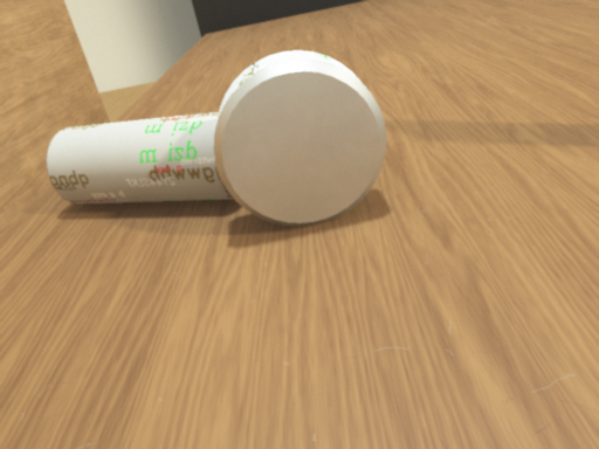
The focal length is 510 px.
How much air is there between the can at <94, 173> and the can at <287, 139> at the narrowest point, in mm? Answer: approx. 7 mm
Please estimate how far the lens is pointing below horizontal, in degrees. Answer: approx. 28°
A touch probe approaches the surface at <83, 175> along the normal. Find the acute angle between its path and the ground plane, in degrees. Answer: approx. 6°
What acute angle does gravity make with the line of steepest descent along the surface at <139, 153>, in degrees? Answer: approx. 32°
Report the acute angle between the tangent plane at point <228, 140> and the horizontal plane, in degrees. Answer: approx. 89°
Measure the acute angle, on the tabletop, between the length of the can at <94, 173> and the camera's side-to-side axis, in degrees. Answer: approx. 18°
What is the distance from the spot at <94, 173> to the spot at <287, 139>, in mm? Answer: approx. 144 mm
